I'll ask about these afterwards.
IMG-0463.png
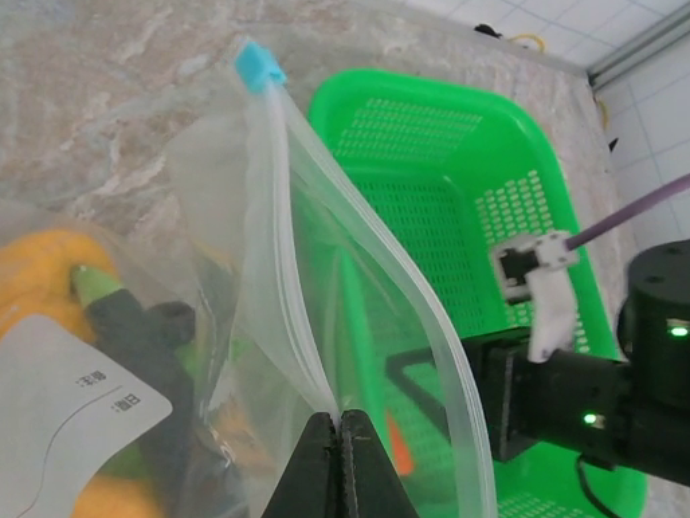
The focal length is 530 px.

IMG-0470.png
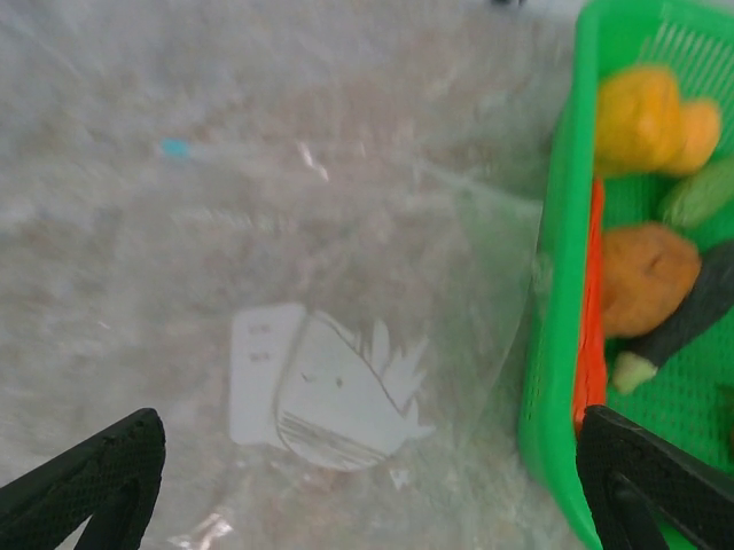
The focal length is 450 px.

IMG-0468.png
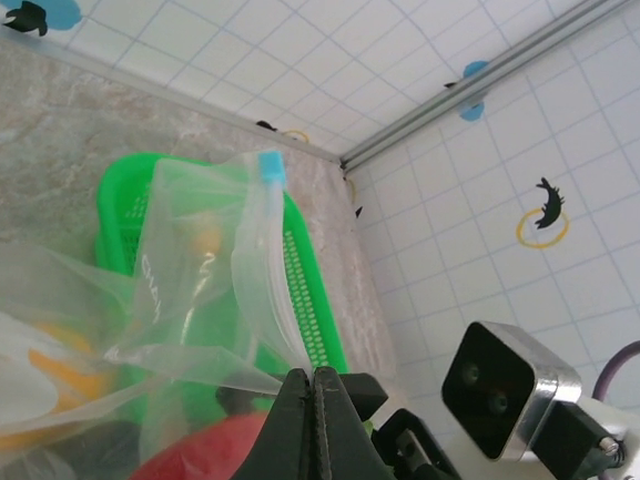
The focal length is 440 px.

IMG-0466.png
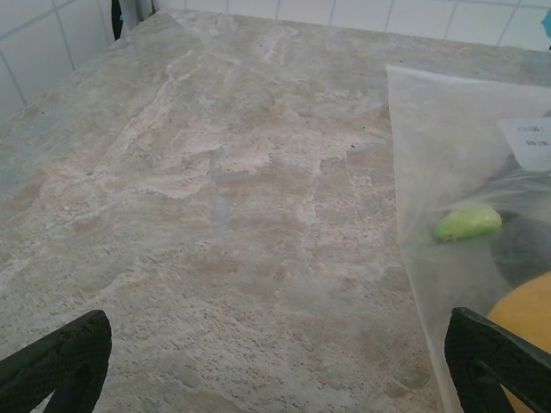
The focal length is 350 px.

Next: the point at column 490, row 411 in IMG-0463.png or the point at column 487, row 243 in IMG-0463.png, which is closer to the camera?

The point at column 490, row 411 in IMG-0463.png.

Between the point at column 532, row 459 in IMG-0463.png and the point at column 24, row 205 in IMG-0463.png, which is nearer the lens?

The point at column 24, row 205 in IMG-0463.png.

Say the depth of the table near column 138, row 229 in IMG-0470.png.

Approximately 11.2 inches.

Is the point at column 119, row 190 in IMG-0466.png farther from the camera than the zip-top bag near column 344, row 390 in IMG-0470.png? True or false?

False.

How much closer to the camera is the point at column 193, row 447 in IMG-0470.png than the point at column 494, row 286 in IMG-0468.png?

20.7 inches.

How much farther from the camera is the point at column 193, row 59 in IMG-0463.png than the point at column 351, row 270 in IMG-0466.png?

10.3 inches.

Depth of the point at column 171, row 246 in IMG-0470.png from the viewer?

Approximately 11.1 inches.

